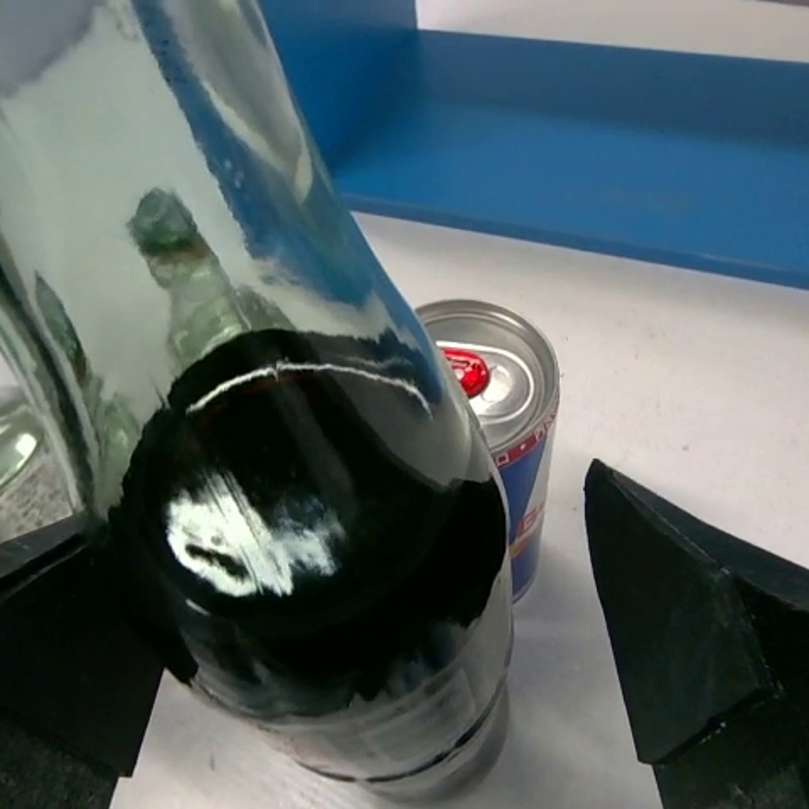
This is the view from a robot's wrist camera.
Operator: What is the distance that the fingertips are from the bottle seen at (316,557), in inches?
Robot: 2.8
